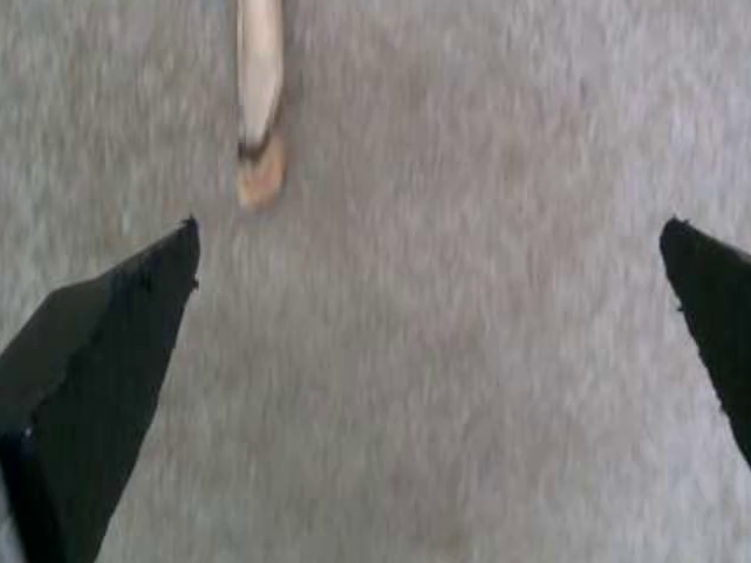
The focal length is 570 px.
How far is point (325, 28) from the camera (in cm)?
22.6
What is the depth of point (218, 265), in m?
0.231
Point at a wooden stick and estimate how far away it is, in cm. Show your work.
Location: (259, 0)
Endpoints: (236, 16), (282, 16)
Apparent span = 282 - 236 = 46 px
Actual span ≈ 1.7 cm
Depth = focal length * actual span / apparent span = 570 * 1.7 / 46 = 21.1 cm
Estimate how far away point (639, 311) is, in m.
0.236
